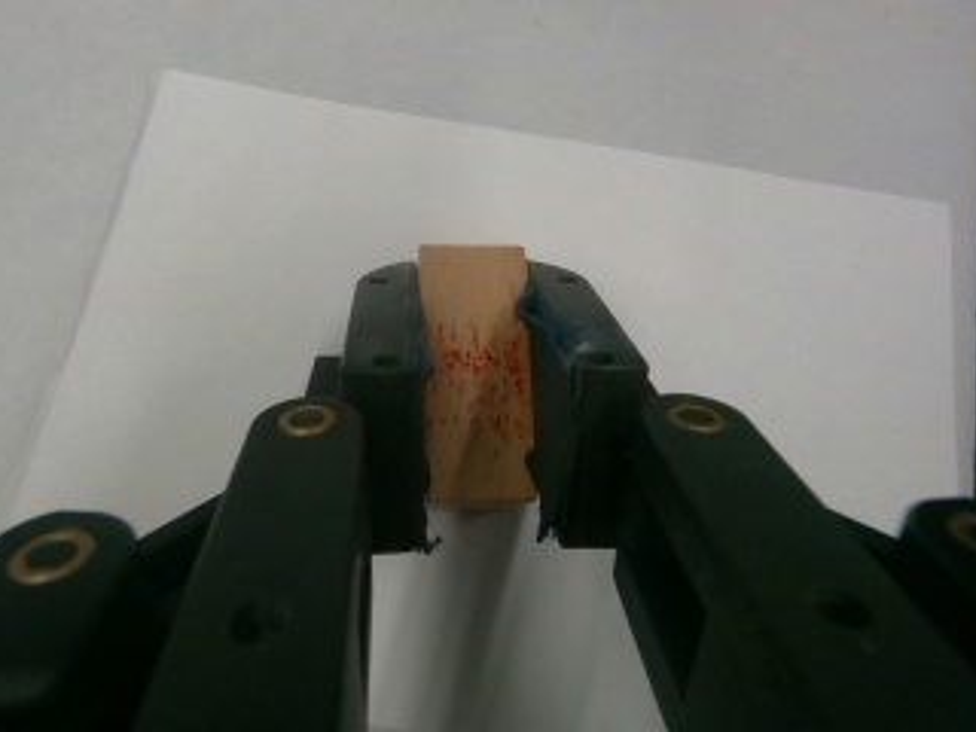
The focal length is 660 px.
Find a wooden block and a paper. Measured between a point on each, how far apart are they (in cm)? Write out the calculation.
Wooden block: pixel (471, 276), depth ≈ 10.1 cm
Paper: pixel (773, 279), depth ≈ 11.7 cm
Difference in the image plane ≈ 5.4 cm
Depth difference = 11.7 - 10.1 = 1.6 cm
Straight-line distance = √(difference in the image plane² + depth difference²) = √(5.4² + 1.6²) = 5.6 cm
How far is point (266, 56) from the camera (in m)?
0.13
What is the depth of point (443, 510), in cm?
9.9
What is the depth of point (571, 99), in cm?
12.5
